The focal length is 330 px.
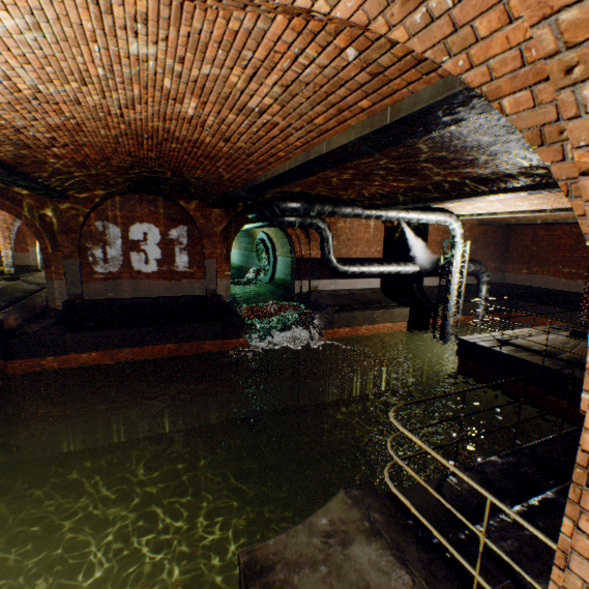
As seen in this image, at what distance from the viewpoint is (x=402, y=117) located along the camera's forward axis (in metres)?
2.96

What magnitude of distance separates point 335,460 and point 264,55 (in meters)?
13.1

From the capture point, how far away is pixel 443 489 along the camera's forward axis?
4.29 m

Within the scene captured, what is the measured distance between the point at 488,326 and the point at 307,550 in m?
19.3

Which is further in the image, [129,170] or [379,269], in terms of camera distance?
[379,269]

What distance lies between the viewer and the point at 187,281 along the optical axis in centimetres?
1433

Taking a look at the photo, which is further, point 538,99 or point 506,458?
point 506,458

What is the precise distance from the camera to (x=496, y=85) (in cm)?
164

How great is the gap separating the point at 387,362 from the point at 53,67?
16.0 metres

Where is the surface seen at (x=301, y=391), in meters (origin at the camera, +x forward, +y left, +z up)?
(14.83, -0.34, -4.43)

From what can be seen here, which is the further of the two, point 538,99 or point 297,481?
point 297,481

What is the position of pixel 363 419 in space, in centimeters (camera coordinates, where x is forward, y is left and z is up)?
(1498, -321, -580)

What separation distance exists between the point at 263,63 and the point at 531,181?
242 inches

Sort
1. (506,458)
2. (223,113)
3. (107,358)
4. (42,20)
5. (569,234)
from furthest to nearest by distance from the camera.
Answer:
(569,234)
(107,358)
(506,458)
(223,113)
(42,20)

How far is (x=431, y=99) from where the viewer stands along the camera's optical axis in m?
2.64

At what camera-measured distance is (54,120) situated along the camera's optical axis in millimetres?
4676

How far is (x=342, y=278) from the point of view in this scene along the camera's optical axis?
17.3 m

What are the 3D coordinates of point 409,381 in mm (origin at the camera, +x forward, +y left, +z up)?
(17364, -6140, -4667)

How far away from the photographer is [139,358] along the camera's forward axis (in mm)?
11932

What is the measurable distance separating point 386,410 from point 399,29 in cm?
1609

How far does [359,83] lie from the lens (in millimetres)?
2863

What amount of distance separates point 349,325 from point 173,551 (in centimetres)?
1026

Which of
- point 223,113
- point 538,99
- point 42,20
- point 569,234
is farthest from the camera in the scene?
point 569,234
